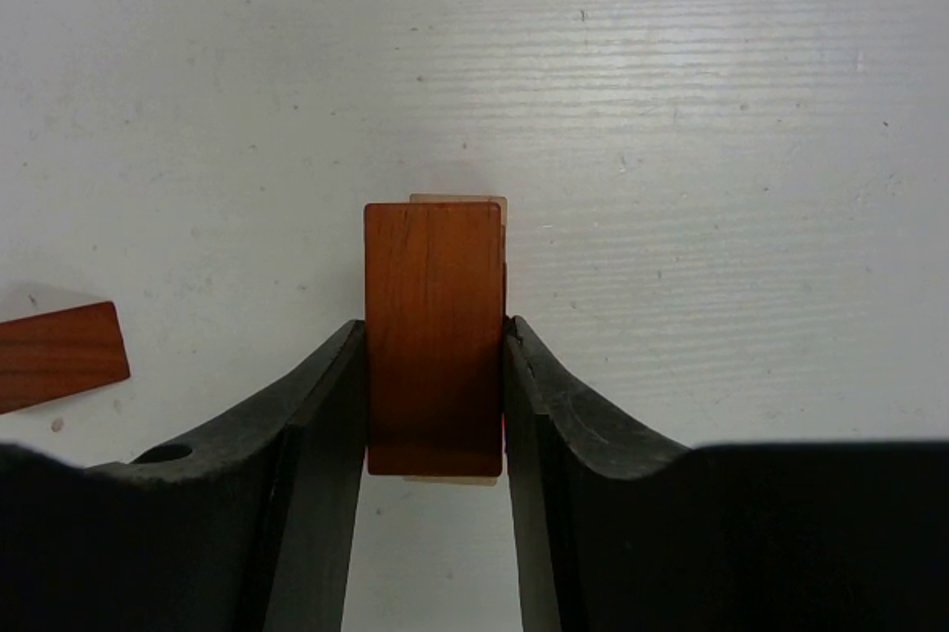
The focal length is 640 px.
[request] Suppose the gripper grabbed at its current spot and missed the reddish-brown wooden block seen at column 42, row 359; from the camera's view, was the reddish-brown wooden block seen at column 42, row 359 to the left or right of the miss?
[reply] Left
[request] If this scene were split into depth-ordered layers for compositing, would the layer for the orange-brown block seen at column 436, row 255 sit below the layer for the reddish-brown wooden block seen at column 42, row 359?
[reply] No
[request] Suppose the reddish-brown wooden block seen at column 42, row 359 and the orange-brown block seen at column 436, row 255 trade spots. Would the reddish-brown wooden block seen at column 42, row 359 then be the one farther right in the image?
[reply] Yes
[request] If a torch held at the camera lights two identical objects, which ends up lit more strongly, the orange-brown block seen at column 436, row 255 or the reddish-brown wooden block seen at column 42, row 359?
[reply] The orange-brown block
